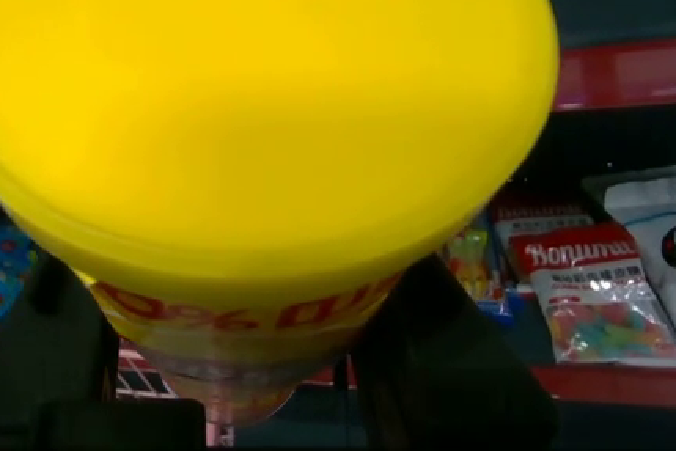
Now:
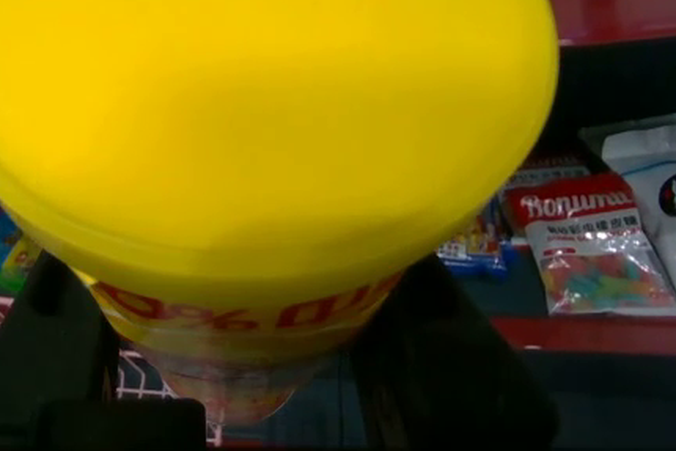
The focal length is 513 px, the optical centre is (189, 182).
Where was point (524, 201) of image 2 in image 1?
[528, 249]
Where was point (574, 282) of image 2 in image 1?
[580, 330]
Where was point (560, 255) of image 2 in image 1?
[565, 303]
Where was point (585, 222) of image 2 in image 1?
[589, 271]
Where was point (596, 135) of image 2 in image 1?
[599, 185]
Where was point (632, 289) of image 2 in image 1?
[638, 340]
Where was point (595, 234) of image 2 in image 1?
[599, 284]
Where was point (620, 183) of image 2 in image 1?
[622, 232]
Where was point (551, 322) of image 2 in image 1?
[559, 371]
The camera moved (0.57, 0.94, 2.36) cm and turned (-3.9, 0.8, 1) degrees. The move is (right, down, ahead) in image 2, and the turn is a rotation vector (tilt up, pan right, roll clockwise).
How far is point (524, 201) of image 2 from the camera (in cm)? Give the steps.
Match in image 1: (528, 249)
Lens distortion: small
With the camera's turn undone = (528, 249) rotated by (3.9, -0.8, -1) degrees = (517, 208)
Disparity in x = 517 - 524 = -7 px, too small to triangulate
Depth ≈ 62.4 cm
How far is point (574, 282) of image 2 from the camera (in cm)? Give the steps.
Match in image 1: (580, 330)
Lens distortion: small
With the camera's turn undone = (580, 330) rotated by (3.9, -0.8, -1) degrees = (565, 285)
Disparity in x = 565 - 574 = -9 px, too small to triangulate
Depth ≈ 57.4 cm
